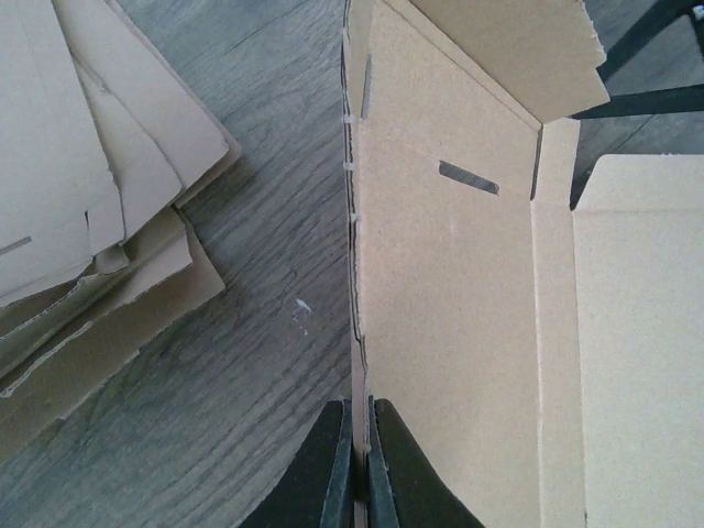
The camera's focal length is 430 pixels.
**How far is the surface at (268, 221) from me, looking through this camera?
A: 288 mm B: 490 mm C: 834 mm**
A

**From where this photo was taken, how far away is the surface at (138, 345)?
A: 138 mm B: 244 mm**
B

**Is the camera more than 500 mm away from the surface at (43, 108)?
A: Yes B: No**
B

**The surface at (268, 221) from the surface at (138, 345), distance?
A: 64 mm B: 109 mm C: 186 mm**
B

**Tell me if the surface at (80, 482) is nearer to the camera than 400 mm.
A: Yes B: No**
A

